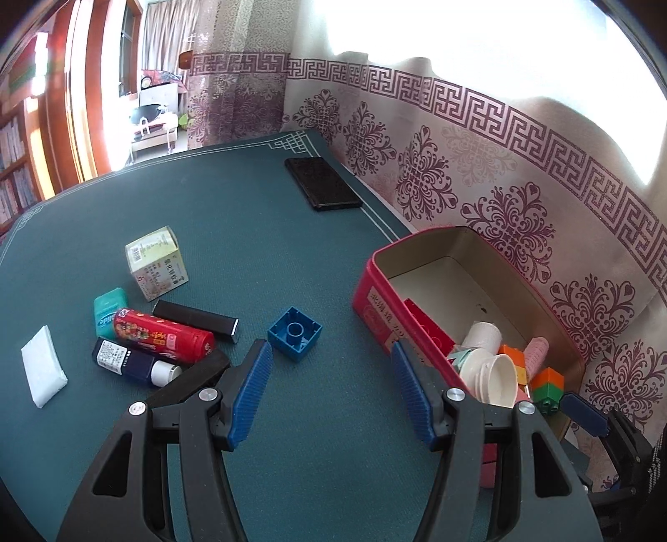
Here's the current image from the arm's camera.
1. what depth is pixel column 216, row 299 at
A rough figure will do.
23 centimeters
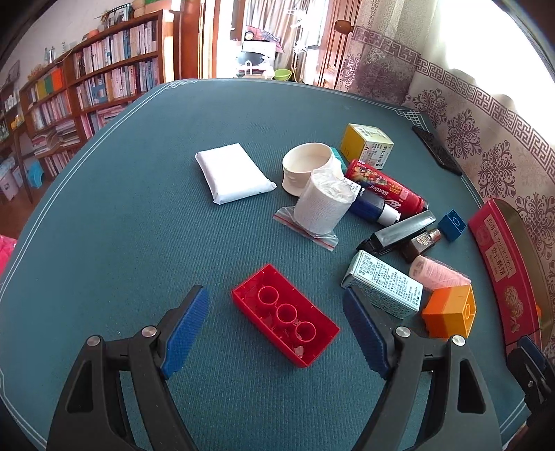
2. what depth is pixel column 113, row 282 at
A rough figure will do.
13 centimeters
